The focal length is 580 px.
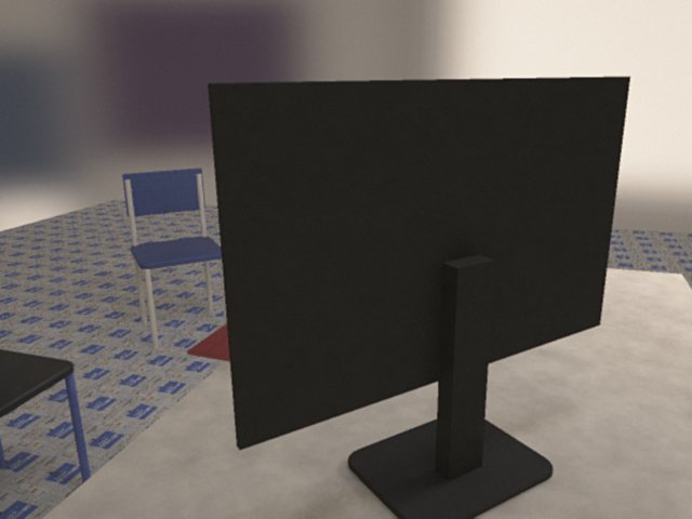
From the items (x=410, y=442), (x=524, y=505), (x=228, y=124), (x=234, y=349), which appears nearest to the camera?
(x=228, y=124)

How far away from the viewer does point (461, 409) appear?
0.68m

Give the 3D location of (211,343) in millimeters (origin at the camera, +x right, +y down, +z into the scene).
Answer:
(-258, 160, 1105)

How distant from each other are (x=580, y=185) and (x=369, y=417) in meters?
0.43

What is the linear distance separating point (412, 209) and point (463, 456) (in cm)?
31.6

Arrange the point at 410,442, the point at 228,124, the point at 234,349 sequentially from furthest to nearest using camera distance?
the point at 410,442 → the point at 234,349 → the point at 228,124

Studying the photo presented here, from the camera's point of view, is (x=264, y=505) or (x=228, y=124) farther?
(x=264, y=505)

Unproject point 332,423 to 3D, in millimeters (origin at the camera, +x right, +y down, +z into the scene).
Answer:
(-20, 238, 840)

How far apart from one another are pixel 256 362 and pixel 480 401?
29.5 centimetres

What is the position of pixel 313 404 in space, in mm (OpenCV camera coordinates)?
(-34, 150, 595)

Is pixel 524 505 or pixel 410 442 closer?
pixel 524 505

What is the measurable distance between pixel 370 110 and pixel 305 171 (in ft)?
0.29

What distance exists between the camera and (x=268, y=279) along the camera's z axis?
0.53m

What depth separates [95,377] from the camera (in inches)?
105.18

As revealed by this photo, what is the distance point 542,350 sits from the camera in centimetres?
105.8

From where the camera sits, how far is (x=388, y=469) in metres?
0.72

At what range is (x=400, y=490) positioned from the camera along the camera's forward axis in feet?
2.25

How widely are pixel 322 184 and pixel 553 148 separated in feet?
1.04

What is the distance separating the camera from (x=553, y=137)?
0.69 m

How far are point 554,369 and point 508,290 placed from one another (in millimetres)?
350

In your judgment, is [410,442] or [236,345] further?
[410,442]

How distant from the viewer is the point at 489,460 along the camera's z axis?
2.425ft

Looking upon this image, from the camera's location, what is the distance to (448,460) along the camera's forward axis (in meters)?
0.69
